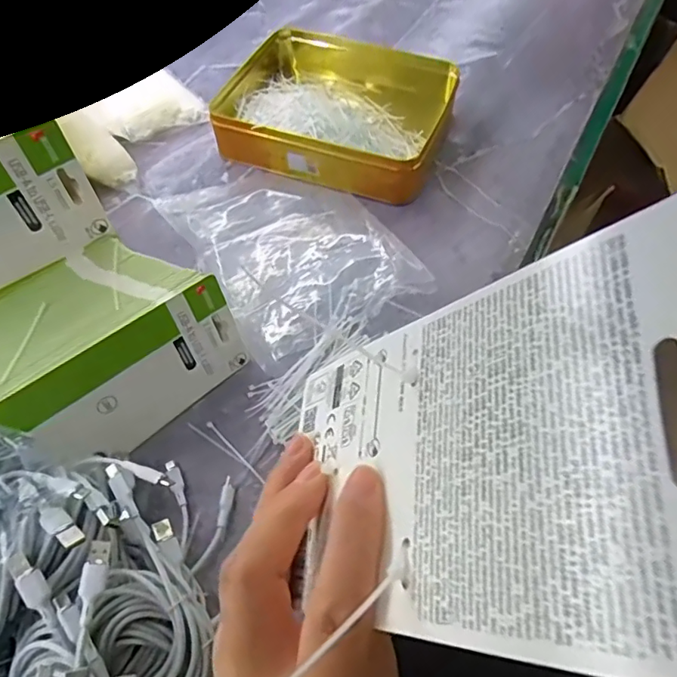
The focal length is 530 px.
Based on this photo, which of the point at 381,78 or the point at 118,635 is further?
the point at 381,78

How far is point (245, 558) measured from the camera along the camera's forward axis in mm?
176

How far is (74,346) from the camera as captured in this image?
381 millimetres

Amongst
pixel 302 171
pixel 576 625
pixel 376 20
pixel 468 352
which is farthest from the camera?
pixel 376 20

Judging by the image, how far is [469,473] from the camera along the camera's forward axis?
14.9 cm

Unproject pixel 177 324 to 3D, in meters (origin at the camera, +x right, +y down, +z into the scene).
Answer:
(-0.124, -0.011, 0.412)

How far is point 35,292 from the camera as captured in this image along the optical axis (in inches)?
15.97

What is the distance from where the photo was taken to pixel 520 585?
0.410 ft

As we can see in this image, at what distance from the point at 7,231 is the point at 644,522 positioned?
418 mm

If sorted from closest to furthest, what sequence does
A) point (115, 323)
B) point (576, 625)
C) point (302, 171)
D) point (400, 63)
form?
point (576, 625), point (115, 323), point (302, 171), point (400, 63)

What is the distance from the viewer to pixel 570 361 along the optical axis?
13.3 centimetres

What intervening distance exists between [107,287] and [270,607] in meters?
0.30

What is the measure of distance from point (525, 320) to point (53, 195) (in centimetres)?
36.5

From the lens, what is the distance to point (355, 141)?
592mm

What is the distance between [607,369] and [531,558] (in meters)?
0.05

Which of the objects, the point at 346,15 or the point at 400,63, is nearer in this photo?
the point at 400,63

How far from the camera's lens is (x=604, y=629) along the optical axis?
0.11m

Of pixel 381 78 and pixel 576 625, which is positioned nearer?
pixel 576 625

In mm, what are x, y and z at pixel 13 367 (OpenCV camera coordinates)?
(-227, 20, 370)

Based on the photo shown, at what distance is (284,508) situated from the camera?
0.638ft

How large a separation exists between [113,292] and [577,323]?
35.4 cm

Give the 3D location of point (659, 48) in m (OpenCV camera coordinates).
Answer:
(0.645, -0.582, 1.069)

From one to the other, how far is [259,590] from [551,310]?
0.416 ft
